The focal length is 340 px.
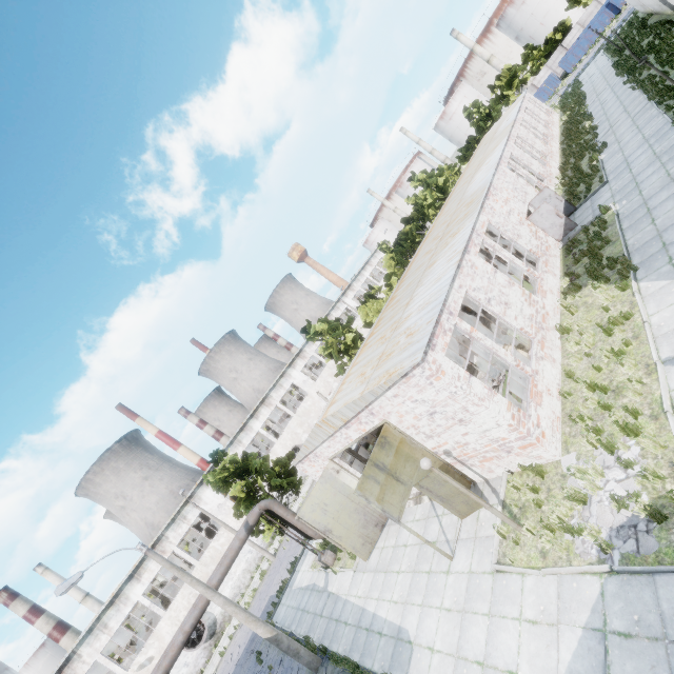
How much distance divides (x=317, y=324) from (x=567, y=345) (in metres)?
21.0

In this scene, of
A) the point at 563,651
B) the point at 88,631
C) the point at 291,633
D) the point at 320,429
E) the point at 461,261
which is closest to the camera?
the point at 563,651

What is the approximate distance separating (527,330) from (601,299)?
2.89 metres

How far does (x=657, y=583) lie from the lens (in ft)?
19.7

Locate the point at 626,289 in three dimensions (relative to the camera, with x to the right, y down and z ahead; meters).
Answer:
(9.84, -1.63, 11.48)

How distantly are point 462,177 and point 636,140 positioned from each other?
15346 mm

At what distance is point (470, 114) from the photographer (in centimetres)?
6881

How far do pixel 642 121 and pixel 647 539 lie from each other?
22.6m

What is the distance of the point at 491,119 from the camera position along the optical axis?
220 feet

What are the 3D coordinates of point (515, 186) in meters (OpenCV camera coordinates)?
(10.86, -9.13, 20.50)

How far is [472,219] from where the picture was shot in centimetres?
1578

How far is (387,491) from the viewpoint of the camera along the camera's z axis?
36.3 ft

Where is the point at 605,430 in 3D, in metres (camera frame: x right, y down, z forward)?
(7.11, 2.47, 8.94)

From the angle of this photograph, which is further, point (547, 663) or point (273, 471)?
point (273, 471)

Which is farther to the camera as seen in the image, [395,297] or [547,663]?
[395,297]

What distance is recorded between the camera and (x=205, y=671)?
2781cm

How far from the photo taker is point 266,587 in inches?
1075

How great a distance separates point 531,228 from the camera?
59.0ft

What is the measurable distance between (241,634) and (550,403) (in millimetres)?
28850

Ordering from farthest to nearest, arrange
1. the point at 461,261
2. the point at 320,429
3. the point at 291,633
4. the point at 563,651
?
the point at 291,633, the point at 320,429, the point at 461,261, the point at 563,651

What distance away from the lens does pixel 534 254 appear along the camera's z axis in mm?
16609

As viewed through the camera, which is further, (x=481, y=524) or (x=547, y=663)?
(x=481, y=524)

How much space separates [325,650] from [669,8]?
45.1m
